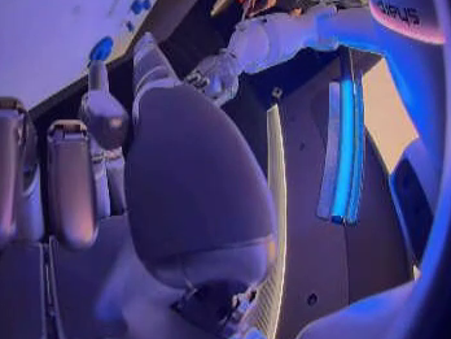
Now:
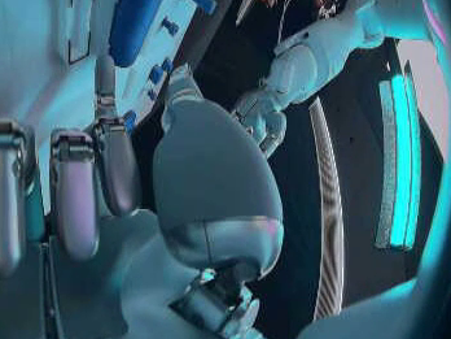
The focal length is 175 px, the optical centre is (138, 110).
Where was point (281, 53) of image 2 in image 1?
[241, 29]
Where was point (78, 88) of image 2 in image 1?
out of view
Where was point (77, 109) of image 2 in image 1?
out of view
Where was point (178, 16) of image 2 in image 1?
out of view
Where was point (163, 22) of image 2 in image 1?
out of view
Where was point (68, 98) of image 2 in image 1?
out of view
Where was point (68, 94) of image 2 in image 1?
out of view
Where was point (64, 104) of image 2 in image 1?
out of view
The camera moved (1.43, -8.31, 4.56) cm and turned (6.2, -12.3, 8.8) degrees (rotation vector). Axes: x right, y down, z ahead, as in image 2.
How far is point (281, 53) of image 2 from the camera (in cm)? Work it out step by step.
Same point in image 1: (241, 29)
Lens distortion: too large to triangulate
Estimated depth ≈ 30.3 cm
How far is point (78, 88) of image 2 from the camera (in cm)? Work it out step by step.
Same point in image 1: out of view, so can't triangulate
Estimated depth ≈ 17.0 cm
